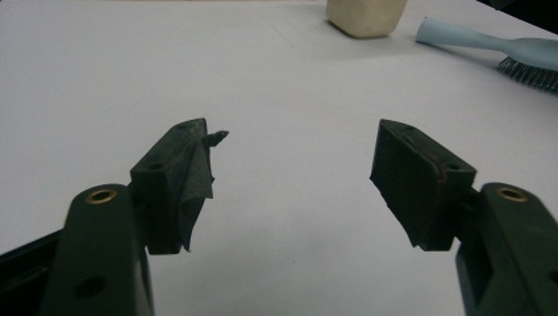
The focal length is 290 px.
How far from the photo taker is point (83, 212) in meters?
0.066

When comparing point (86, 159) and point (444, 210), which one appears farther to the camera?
point (86, 159)

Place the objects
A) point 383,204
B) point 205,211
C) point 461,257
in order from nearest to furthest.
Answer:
point 461,257 < point 205,211 < point 383,204

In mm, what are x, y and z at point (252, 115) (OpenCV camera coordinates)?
(-22, -34, 227)

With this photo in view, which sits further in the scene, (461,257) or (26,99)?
(26,99)

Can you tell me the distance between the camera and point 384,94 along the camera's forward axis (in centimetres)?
28.1

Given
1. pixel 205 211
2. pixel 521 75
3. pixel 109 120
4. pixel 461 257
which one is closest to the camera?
pixel 461 257

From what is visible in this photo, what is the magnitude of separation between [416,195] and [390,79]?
250 mm

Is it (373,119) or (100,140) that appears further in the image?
(373,119)

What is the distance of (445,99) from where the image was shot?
29.1 cm

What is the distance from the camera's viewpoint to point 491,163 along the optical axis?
0.741 ft

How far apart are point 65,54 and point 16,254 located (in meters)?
0.261

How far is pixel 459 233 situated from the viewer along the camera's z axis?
78 mm

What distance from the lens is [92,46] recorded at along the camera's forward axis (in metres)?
0.270

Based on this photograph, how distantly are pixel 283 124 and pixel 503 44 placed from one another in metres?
0.312

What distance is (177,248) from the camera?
0.081 meters

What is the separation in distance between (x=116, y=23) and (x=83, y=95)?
5.67 inches

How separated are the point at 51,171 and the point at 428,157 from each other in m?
0.192

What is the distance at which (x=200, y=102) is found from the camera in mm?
230

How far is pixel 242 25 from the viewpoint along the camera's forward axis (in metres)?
0.354

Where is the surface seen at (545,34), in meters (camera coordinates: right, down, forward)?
(0.465, -0.216, 0.497)

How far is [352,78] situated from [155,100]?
0.190m

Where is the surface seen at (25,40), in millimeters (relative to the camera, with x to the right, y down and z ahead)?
(-233, -109, 261)
